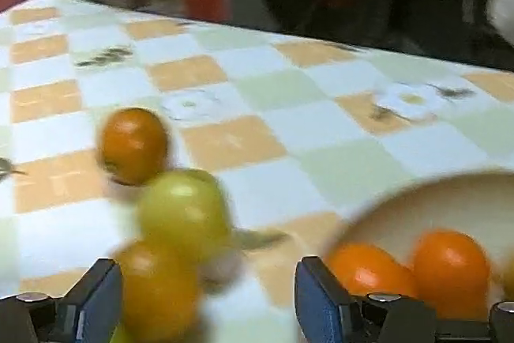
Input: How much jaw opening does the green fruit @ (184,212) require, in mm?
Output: I'd put it at 40 mm.
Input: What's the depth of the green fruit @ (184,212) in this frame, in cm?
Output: Approximately 25.0 cm.
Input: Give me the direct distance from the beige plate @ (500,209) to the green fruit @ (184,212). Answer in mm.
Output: 155 mm
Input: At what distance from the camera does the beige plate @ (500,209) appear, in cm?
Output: Somewhere near 26.5 cm.
